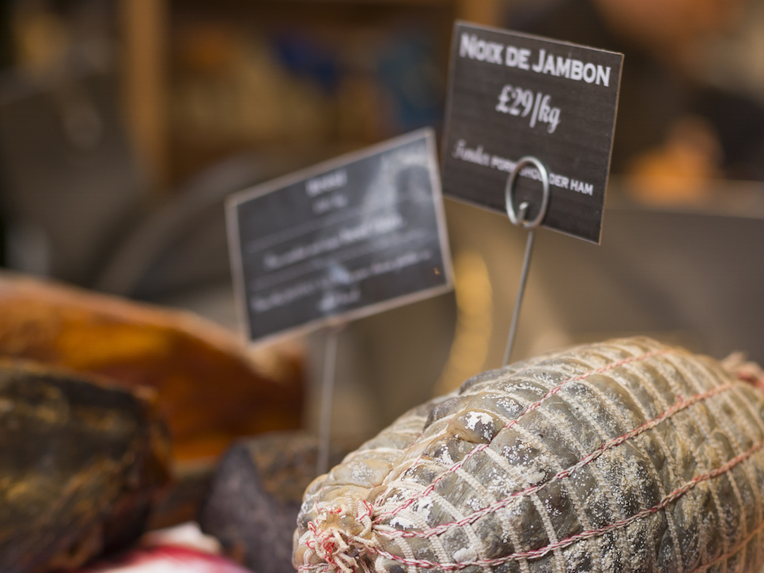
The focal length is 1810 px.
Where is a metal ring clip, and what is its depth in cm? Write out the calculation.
Location: (525, 206)
Endpoints: (523, 227), (532, 157)
Apparent span = √((532 - 523)² + (227 - 157)²) = 71 px
Actual span ≈ 3.0 cm
Depth = focal length × actual span / apparent span = 1810 × 3.0 / 71 = 76.5 cm
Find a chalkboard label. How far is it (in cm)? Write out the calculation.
Location: (339, 239)
Endpoints: (237, 289), (439, 191)
Apparent span = √((439 - 237)² + (289 - 191)²) = 225 px
Actual span ≈ 10.4 cm
Depth = focal length × actual span / apparent span = 1810 × 10.4 / 225 = 83.7 cm
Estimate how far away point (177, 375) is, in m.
1.010
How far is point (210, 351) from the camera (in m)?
1.018
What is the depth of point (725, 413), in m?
0.724
